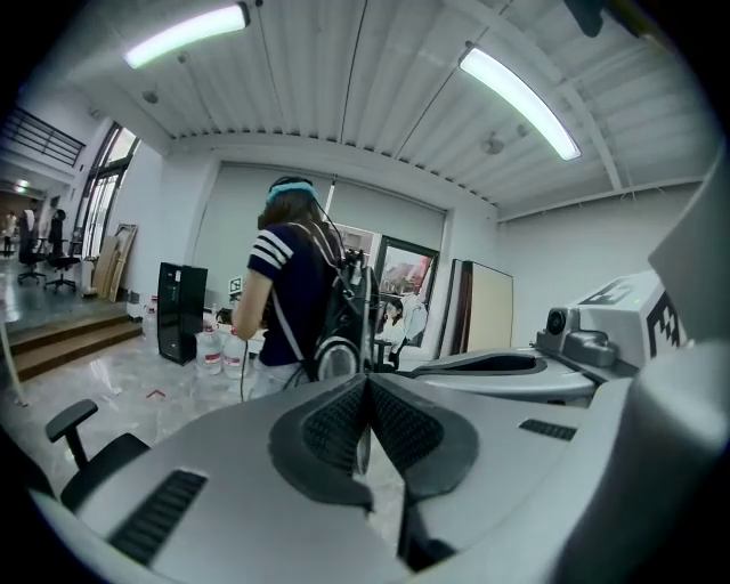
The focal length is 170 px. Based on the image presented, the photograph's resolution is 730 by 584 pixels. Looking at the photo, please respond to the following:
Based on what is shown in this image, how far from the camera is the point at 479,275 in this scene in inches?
83.02

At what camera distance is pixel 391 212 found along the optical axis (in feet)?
7.821

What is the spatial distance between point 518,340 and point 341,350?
2.801m

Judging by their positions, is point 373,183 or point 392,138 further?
point 373,183

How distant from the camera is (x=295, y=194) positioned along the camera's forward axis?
55.4 centimetres

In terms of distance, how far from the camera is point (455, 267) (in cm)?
229.4

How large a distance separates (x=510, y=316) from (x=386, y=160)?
9.439 ft

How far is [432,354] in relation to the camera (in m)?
2.413

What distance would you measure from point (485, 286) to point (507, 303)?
0.521m

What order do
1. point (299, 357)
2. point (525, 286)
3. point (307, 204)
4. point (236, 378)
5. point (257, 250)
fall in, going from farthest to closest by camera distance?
point (525, 286)
point (236, 378)
point (307, 204)
point (299, 357)
point (257, 250)

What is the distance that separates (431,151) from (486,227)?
157.9 cm

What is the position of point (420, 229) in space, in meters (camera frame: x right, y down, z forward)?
(0.848, -0.939, 2.489)

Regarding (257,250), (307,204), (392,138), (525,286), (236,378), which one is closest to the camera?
(257,250)

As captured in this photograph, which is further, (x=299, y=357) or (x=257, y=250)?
(x=299, y=357)

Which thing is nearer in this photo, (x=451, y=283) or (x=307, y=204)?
(x=307, y=204)

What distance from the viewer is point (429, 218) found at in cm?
251.4

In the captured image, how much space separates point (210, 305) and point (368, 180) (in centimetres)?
282.4

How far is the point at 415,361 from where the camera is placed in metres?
2.376

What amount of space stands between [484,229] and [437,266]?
1.064m

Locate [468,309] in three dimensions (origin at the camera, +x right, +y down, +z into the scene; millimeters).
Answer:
(1342, 242, 2040)

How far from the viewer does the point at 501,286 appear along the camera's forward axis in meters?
2.163

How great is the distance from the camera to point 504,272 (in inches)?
94.40

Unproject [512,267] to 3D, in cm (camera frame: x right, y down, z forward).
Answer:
(237.3, -38.1, 226.2)
